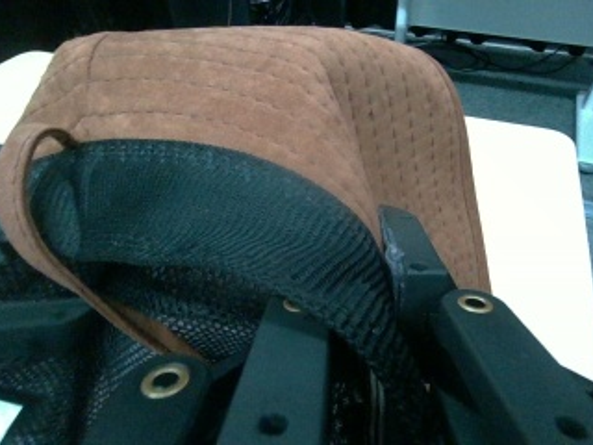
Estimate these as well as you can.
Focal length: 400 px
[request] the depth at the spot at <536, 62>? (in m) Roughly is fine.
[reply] About 1.76 meters.
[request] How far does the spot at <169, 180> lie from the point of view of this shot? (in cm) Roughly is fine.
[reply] About 9 centimeters.
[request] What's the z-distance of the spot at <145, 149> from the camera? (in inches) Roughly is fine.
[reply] About 4 inches.
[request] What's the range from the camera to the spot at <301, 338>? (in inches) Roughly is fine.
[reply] About 3 inches.
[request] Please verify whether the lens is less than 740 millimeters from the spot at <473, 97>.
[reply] Nope.
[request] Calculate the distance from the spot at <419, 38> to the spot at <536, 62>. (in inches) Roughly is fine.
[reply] About 22 inches.
